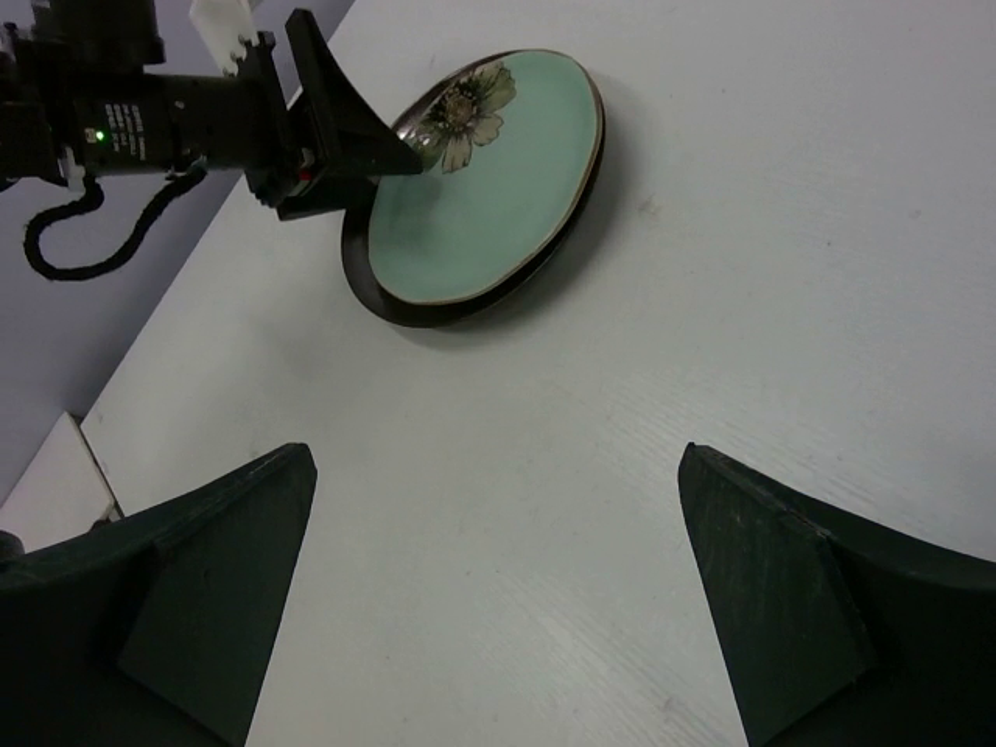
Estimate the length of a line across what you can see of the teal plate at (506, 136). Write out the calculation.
Actual size ≈ 21.4 cm
Opposite edges: (402, 322), (552, 51)
Size in the image = sqrt((552 - 402)^2 + (322 - 51)^2) = 310 px
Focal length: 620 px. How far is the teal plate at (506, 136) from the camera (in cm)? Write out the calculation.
Distance = focal length * actual size / size in the image = 620 * 21.4 / 310 = 42.8 cm
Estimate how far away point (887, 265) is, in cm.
29.5
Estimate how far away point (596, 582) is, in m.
0.315
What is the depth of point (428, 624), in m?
0.358
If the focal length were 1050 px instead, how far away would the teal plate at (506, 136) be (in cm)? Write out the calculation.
Distance = focal length * actual size / size in the image = 1050 * 21.4 / 310 = 72.5 cm
